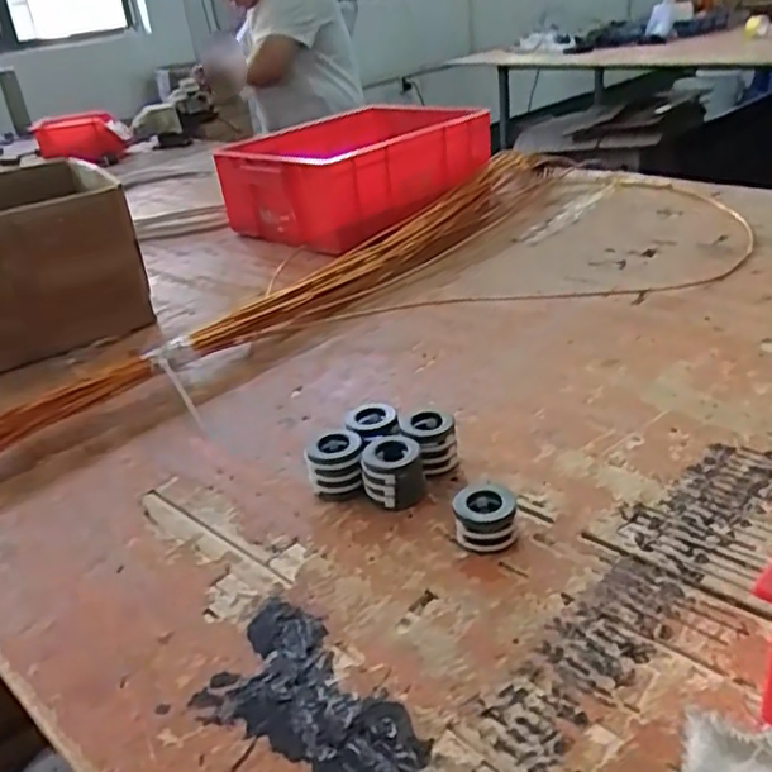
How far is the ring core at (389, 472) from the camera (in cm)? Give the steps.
Opposite edges: (394, 434), (394, 511)
Physical span ≈ 6.1 cm
Apparent span = 511 - 434 = 77 px
Focal length ≈ 740 px
Depth = focal length * physical span / apparent span = 740 * 6.1 / 77 = 58.6 cm
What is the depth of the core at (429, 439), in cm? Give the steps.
Opposite edges: (429, 409), (429, 477)
Physical span ≈ 5.7 cm
Apparent span = 477 - 409 = 68 px
Depth = focal length * physical span / apparent span = 740 * 5.7 / 68 = 62.0 cm
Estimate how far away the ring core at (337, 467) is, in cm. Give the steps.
Opposite edges: (333, 430), (333, 498)
Physical span ≈ 5.6 cm
Apparent span = 498 - 430 = 68 px
Depth = focal length * physical span / apparent span = 740 * 5.6 / 68 = 60.9 cm
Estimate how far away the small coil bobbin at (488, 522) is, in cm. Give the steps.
Opposite edges: (484, 482), (484, 554)
Physical span ≈ 5.3 cm
Apparent span = 554 - 482 = 72 px
Depth = focal length * physical span / apparent span = 740 * 5.3 / 72 = 54.5 cm
